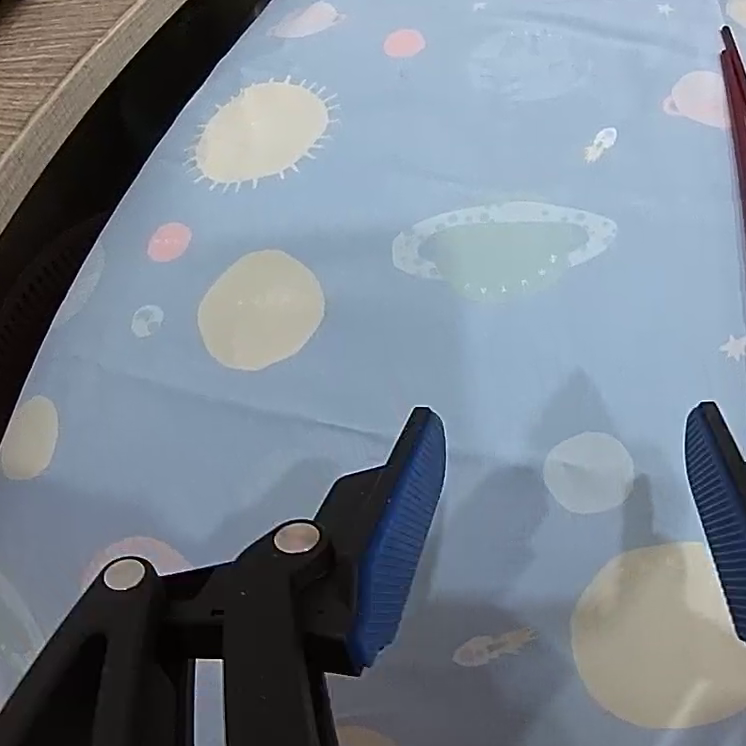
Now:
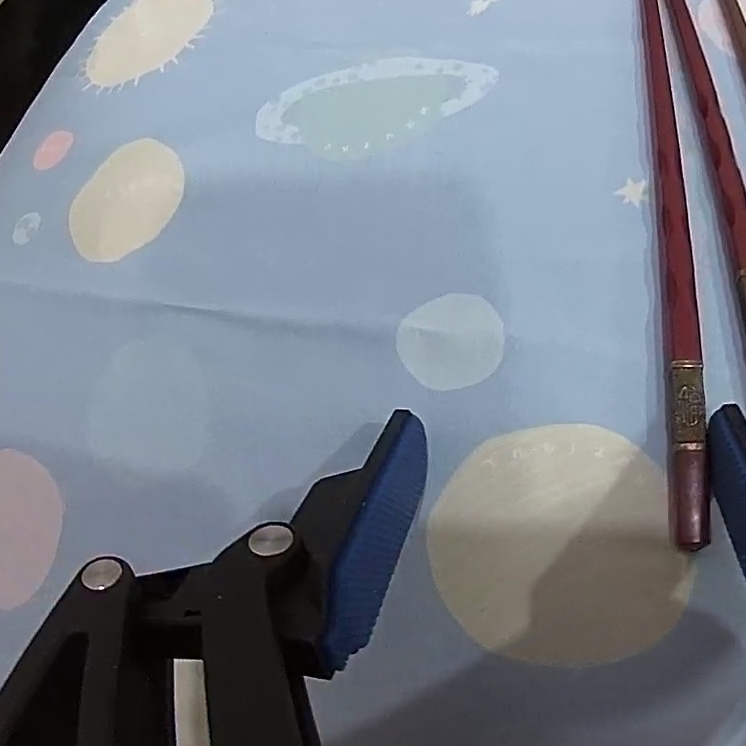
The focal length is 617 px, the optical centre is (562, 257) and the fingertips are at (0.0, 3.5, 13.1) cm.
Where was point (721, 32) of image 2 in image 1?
out of view
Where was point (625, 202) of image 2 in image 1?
[728, 357]
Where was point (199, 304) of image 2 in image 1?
[350, 423]
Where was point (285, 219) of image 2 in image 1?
[430, 352]
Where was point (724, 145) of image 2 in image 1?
out of view
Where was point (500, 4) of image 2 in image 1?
[612, 152]
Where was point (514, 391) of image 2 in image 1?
[641, 516]
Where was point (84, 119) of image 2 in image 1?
[200, 215]
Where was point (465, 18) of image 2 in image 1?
[581, 164]
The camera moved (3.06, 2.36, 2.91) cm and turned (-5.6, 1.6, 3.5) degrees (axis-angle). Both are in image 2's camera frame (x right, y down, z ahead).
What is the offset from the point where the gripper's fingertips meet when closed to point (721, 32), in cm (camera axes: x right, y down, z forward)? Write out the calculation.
In image 1: out of view, so can't triangulate
Depth ≈ 19.1 cm
Right of the camera ≈ 5.3 cm
Down from the camera ≈ -7.5 cm
Offset = (right, down, depth) - fingertips = (5.3, -7.5, 19.1) - (0.0, 3.5, 13.1) = (5.3, -11.0, 6.0) cm
Is that point where the fingertips would close? no
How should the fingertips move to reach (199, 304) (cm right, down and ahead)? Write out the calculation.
In image 1: (350, 423)
Lens distortion: too large to triangulate
Depth ≈ 14.0 cm
Right of the camera ≈ -9.4 cm
Down from the camera ≈ 1.2 cm
Offset = (right, down, depth) - fingertips = (-9.4, 1.2, 14.0) - (0.0, 3.5, 13.1) = (-9.4, -2.3, 0.9) cm
Is that point where the fingertips would close? no
